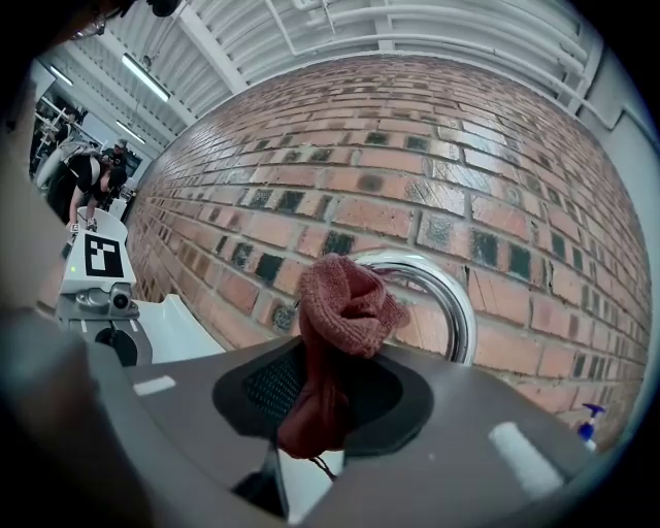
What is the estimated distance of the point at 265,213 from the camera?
0.916 feet

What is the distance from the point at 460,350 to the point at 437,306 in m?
0.085

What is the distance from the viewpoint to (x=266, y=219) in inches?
10.80

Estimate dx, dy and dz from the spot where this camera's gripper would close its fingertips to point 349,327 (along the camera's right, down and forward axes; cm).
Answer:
(1.6, -2.3, -3.9)

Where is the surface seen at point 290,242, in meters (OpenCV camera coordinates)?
(-0.062, -0.030, 0.244)

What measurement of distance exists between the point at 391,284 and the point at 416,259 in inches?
3.57

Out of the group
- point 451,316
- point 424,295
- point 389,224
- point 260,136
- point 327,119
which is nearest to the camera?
point 451,316

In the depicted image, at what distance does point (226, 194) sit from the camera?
0.347m

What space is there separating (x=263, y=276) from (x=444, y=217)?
29.0cm

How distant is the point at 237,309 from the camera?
0.787ft

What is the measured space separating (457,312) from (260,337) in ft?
0.809

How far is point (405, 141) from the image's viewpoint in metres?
0.240

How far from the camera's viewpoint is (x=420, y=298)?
17.0 centimetres

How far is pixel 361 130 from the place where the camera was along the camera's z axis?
0.279 metres

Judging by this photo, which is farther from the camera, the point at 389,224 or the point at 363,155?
the point at 363,155

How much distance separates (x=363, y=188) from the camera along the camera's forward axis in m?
0.235

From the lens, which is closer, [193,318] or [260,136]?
[193,318]

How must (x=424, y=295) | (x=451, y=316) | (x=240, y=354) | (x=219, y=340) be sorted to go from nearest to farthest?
(x=240, y=354) → (x=451, y=316) → (x=424, y=295) → (x=219, y=340)

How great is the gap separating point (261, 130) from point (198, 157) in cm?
47.7

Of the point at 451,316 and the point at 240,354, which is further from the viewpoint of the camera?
the point at 451,316

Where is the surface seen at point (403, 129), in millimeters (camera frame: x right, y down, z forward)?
(157, -278, 251)

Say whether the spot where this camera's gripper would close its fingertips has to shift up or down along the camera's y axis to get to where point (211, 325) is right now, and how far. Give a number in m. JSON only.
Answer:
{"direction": "down", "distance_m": 0.071}

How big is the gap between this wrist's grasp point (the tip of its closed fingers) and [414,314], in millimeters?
125

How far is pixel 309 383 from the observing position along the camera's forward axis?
8.8 centimetres

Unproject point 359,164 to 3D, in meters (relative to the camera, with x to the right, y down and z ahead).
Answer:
(0.055, -0.174, 0.251)

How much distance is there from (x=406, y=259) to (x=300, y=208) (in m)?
0.206

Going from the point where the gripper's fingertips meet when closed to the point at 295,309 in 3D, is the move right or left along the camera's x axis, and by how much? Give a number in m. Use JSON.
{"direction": "left", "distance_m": 0.040}
